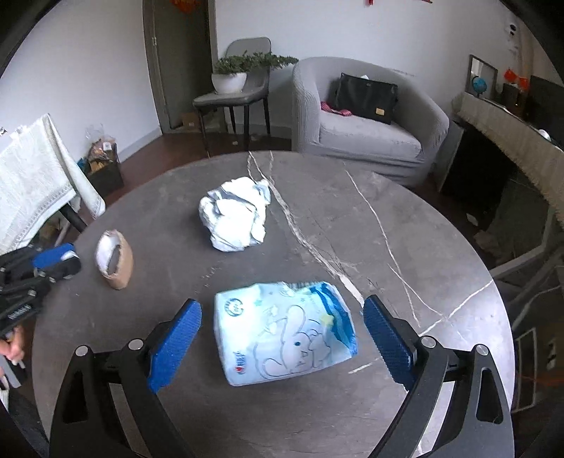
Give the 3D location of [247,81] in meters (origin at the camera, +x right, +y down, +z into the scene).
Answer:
(-0.229, -1.041, 1.165)

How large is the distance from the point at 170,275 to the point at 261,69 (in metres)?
1.47

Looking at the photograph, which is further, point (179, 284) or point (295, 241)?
point (295, 241)

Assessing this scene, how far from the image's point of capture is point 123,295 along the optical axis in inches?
5.52

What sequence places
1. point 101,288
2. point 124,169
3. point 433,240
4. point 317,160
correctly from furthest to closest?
point 124,169 > point 317,160 > point 433,240 > point 101,288

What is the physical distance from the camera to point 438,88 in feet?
2.78

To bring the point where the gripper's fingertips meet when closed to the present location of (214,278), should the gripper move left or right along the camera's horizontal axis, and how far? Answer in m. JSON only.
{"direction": "left", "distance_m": 0.051}

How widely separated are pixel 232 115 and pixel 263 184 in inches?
63.18

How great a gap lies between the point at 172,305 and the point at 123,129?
7.247ft

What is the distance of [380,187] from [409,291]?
0.450ft

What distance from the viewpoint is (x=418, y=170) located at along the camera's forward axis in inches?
33.32

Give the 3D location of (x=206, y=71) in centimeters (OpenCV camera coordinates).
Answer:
(-87.1, -193.6, 186.1)

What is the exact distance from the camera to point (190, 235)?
0.18 meters

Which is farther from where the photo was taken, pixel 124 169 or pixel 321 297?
pixel 124 169

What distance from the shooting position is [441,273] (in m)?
0.15

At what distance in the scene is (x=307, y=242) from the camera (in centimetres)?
17.7

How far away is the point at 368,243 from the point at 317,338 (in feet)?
0.33

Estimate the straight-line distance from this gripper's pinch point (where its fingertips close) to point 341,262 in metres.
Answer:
0.06

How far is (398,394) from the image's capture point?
0.304 feet

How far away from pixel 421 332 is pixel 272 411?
0.11 m

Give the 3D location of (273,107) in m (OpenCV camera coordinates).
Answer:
(-0.060, -0.960, 1.398)

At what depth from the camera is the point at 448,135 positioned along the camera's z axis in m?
0.95

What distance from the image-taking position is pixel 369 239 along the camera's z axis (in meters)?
0.18

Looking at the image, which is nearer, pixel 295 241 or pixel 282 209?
pixel 295 241

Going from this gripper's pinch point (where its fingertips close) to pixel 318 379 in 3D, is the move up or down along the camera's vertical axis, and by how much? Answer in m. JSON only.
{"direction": "down", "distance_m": 0.047}

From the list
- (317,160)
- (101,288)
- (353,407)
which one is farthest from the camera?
(317,160)

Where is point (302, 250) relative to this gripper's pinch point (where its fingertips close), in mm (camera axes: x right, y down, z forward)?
(15, -26, 43)
